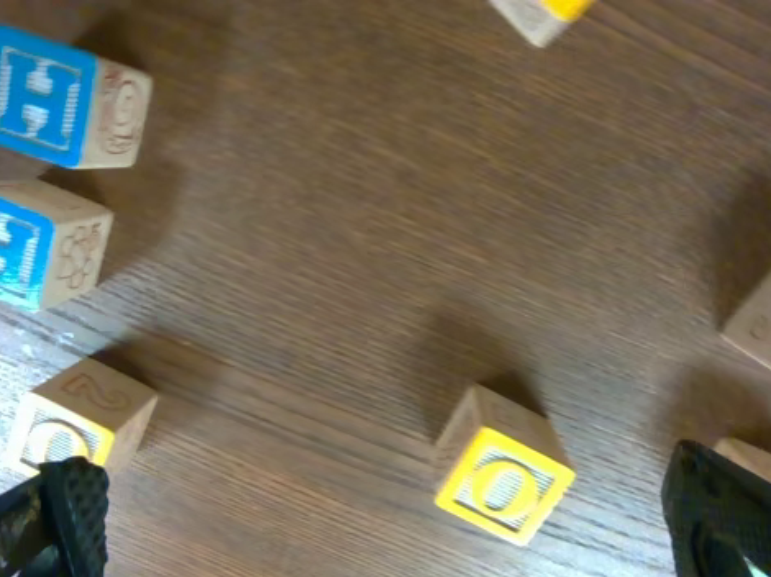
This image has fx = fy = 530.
How far left/right, up/down and in/out from the fingertips is the partly cropped yellow block at pixel (540, 27) (metres)? Roughly is fine.
Answer: Move the gripper 0.05 m to the right, 0.07 m up and 0.10 m forward.
How far left/right, up/down and in/out from the fingertips is the cube at pixel (63, 99) (metres)? Roughly is fine.
Answer: Move the gripper 0.08 m to the left, 0.06 m up and 0.08 m forward.
How far left/right, up/down and in/out from the fingertips is the blue block at pixel (0, 235) (metres)? Roughly is fine.
Answer: Move the gripper 0.10 m to the left, 0.02 m up and 0.07 m forward.
